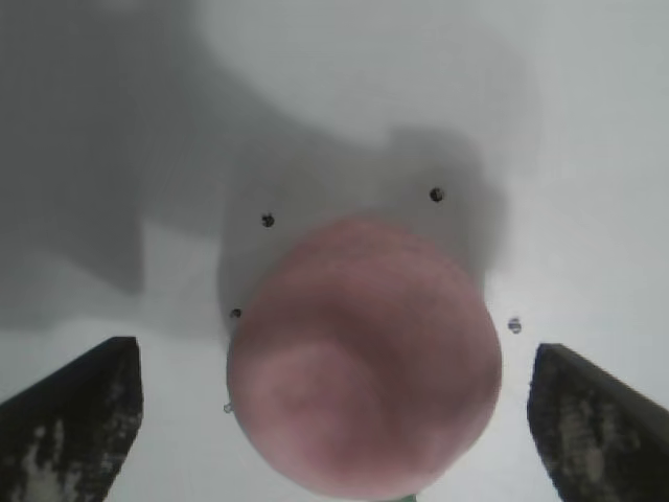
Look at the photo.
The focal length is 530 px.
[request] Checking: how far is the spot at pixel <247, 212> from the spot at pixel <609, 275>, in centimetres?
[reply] 10.5 centimetres
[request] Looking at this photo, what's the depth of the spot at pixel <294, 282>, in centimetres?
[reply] 12.9 centimetres
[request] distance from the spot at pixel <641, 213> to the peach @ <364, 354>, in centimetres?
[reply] 9.5 centimetres
